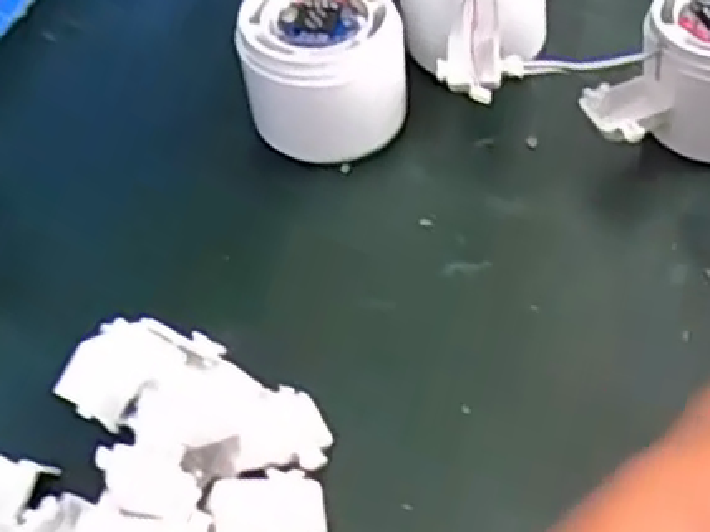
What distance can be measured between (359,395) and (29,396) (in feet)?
0.345

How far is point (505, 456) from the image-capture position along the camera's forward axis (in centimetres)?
31.3

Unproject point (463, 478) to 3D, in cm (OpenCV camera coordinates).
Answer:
(3.2, 6.2, 31.0)

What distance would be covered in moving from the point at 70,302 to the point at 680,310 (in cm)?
20.5

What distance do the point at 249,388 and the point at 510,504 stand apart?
0.085 meters

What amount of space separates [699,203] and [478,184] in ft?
0.267

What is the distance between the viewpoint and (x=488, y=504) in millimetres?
304

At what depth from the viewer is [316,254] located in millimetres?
371

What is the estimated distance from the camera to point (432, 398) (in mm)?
329

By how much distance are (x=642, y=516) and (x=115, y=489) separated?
0.171 metres

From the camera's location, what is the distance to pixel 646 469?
0.187 metres

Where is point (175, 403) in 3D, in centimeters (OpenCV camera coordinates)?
(-5.1, 4.0, 32.1)

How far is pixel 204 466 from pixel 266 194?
0.113 meters

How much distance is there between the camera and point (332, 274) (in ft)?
1.195

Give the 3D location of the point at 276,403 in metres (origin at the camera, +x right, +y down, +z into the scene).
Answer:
(-0.022, 0.041, 0.325)

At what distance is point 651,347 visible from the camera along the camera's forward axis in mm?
326

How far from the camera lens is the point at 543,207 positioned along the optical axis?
369 mm

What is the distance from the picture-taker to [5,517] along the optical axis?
0.313m
